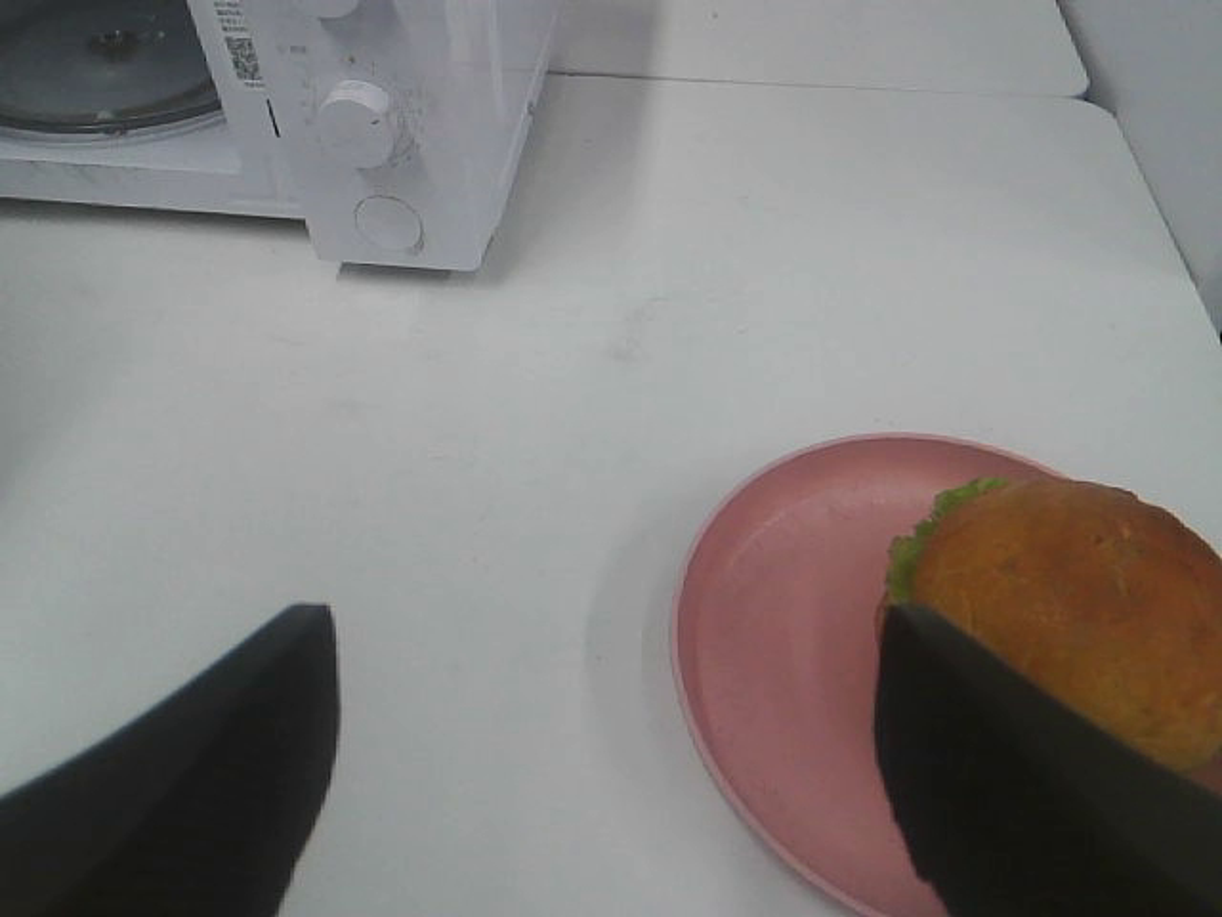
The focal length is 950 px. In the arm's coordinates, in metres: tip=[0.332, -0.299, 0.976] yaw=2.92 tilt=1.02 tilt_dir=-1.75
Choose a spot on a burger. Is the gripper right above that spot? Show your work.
Burger: at (1070, 600)
Going straight down, the gripper lands: below the picture
Error right in the picture: about 0.131 m
Error up in the picture: about 0.082 m
Picture right, in the arm's axes = (cos(yaw), sin(yaw)) = (cos(2.92), sin(2.92)) = (-0.976, 0.220)
Picture up, in the arm's axes = (-sin(yaw), cos(yaw)) = (-0.220, -0.976)
Move = error right * picture right + error up * picture up = 0.131 * (-0.976, 0.220) + 0.082 * (-0.220, -0.976) = (-0.146, -0.051) m
Goal = tip + move = (0.332, -0.299) + (-0.146, -0.051) = (0.186, -0.350) m
Distance to move = sqrt((-0.146)^2 + (-0.051)^2) = 0.155 m
Lined up (within 0.02 m)? 0.155 >= 0.02, so no
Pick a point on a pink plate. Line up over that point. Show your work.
Pink plate: at (783, 633)
Going straight down, the gripper lands: below the picture
Error right in the picture: about 0.060 m
Error up in the picture: about 0.114 m
Picture right, in the arm's axes = (cos(yaw), sin(yaw)) = (cos(2.92), sin(2.92)) = (-0.976, 0.220)
Picture up, in the arm's axes = (-sin(yaw), cos(yaw)) = (-0.220, -0.976)
Move = error right * picture right + error up * picture up = 0.060 * (-0.976, 0.220) + 0.114 * (-0.220, -0.976) = (-0.084, -0.098) m
Goal = tip + move = (0.332, -0.299) + (-0.084, -0.098) = (0.248, -0.397) m
Distance to move = sqrt((-0.084)^2 + (-0.098)^2) = 0.129 m
Already lined up (within 0.02 m)? 0.129 >= 0.02, so no
